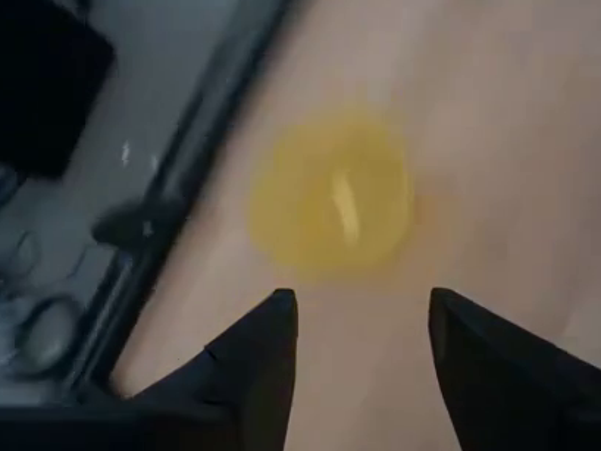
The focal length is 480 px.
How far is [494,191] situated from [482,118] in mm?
57

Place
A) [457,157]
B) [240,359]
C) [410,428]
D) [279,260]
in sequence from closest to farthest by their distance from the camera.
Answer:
1. [240,359]
2. [410,428]
3. [457,157]
4. [279,260]

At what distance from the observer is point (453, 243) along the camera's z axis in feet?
1.019

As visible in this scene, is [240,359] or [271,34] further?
[271,34]

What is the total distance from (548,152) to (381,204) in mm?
116

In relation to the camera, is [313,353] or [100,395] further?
[100,395]

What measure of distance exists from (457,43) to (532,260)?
0.179m

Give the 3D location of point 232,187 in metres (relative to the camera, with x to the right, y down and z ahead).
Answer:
(-0.059, -0.034, 0.423)

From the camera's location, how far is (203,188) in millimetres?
437

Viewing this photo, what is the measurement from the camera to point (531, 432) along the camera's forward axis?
0.208 feet

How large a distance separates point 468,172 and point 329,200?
0.104 metres

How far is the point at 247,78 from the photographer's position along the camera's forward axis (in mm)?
437

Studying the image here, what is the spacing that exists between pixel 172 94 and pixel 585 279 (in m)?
1.404

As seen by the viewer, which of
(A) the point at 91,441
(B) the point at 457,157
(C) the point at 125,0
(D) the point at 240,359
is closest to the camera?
(A) the point at 91,441

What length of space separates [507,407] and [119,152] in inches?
59.85

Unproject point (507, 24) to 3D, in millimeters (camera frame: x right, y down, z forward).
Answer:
(153, -148, 342)

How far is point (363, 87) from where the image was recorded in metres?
0.389

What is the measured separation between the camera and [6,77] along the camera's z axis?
1.446 metres

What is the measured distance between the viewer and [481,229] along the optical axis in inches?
11.97

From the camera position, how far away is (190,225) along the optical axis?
0.433m

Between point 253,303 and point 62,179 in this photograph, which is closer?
point 253,303

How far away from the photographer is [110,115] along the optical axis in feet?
5.078

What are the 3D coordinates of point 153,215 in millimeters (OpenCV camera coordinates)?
(-128, -9, 422)
